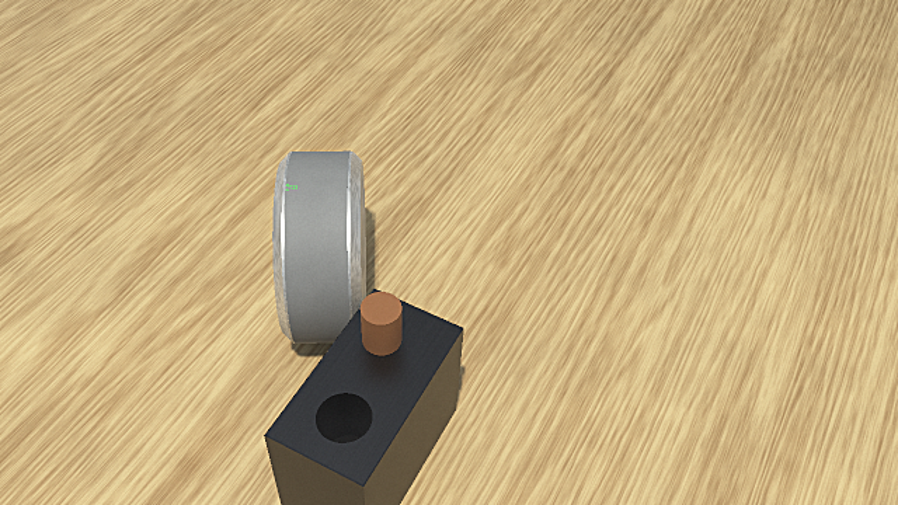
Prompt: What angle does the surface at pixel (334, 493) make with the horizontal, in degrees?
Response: approximately 90 degrees

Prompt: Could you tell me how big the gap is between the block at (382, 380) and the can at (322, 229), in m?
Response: approximately 0.005 m

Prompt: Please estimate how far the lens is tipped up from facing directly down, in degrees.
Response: approximately 41 degrees

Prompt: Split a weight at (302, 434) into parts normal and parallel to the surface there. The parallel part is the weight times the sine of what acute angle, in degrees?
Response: approximately 0 degrees

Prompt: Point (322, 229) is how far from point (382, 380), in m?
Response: approximately 0.067 m

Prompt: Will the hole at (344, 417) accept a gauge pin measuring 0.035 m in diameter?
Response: no

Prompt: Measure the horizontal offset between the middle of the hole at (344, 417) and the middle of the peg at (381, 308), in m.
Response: approximately 0.036 m

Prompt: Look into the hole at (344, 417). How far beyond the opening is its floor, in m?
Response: approximately 0.031 m

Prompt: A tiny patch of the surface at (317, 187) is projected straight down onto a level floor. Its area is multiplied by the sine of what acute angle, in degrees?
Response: approximately 84 degrees

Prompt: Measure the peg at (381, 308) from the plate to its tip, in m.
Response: approximately 0.019 m

